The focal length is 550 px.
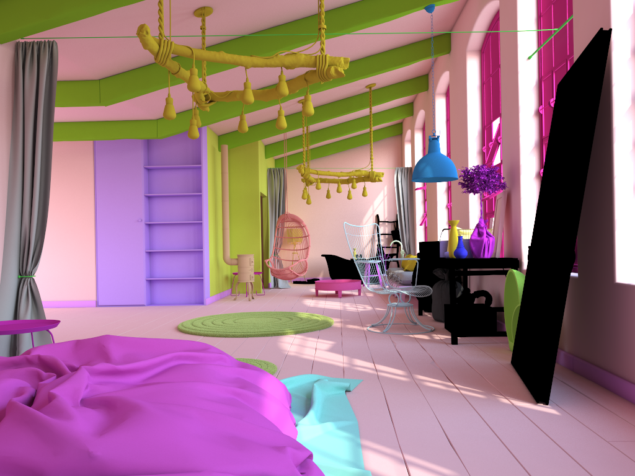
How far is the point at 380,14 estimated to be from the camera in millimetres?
6244

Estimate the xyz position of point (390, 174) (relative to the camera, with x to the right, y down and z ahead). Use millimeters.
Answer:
(1919, -1841, 14485)

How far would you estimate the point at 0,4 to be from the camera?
4.33 m

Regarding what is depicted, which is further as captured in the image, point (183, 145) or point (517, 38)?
point (183, 145)

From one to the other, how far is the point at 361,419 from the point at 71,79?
5.31 meters

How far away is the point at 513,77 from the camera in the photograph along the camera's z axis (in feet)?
17.7

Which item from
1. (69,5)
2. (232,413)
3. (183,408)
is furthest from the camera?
(69,5)

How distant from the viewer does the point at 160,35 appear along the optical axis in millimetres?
4126

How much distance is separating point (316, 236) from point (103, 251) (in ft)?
21.1

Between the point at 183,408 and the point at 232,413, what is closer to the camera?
the point at 183,408

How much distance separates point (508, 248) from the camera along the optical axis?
18.5ft

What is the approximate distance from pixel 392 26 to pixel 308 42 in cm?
160

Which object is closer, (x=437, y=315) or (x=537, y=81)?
(x=537, y=81)

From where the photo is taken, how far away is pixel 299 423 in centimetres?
282

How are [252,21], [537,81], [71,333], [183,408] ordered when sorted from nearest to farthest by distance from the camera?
[183,408], [537,81], [252,21], [71,333]

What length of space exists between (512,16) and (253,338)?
13.6 feet

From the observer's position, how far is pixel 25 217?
460 cm

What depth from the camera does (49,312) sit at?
8.63m

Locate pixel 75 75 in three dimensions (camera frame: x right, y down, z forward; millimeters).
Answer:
(-2720, -1900, 6177)

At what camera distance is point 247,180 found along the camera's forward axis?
11.3 m

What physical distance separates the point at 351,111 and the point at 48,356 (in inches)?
333

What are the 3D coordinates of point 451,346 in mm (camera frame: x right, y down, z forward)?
(1247, 956, 5132)

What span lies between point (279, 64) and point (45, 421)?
3.31 meters
